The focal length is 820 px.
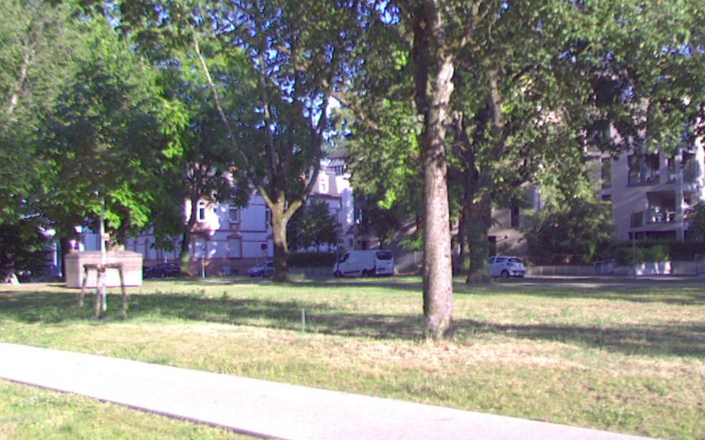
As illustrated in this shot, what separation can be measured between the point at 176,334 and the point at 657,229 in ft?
169

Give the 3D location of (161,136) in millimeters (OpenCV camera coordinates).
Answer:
(-3708, -1586, 16851)

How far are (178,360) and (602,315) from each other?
26.8ft

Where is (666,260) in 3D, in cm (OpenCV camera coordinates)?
(2149, 261, 5372)

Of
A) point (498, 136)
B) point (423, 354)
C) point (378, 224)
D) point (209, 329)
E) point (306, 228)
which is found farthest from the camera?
point (306, 228)

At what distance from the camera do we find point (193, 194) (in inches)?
2430

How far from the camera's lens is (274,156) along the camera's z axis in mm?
39402

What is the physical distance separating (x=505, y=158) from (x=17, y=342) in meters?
8.93

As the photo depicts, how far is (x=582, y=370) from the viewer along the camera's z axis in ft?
25.9

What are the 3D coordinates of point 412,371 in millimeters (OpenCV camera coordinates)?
(678, 1611, 8855)

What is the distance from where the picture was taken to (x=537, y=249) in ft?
180

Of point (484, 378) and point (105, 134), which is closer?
point (484, 378)

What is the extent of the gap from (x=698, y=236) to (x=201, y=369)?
5159cm

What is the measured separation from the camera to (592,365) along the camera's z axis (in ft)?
26.8

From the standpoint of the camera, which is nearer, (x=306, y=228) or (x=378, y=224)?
(x=378, y=224)

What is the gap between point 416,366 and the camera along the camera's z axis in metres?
9.13

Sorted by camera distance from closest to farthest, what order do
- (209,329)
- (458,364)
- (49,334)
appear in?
(458,364), (209,329), (49,334)

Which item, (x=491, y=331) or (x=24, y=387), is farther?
(x=491, y=331)

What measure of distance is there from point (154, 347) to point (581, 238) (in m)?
43.5

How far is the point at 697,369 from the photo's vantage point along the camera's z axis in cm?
753

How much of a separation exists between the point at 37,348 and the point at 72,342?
58 cm

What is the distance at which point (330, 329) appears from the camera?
13962 mm

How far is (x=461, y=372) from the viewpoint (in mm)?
8561
